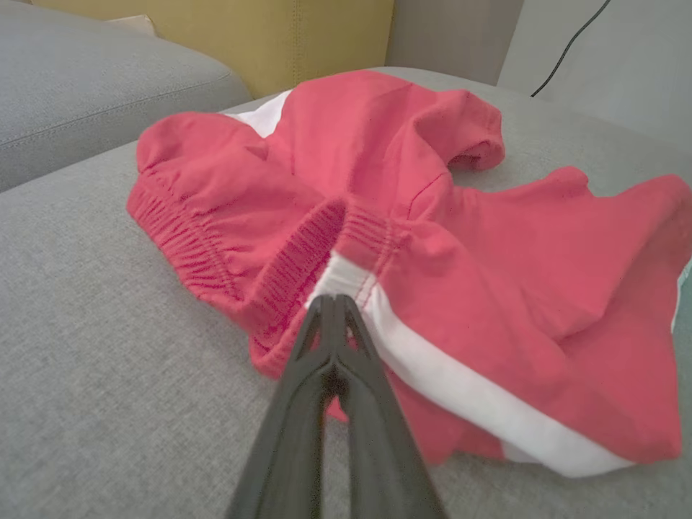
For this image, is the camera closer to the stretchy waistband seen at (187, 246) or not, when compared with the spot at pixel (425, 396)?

no

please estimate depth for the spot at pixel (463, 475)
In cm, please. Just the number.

11.8

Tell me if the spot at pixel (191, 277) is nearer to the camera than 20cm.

yes

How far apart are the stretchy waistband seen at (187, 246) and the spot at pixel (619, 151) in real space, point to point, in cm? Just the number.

41.5

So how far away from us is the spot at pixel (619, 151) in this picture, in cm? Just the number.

35.8

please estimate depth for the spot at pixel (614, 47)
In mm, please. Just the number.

786

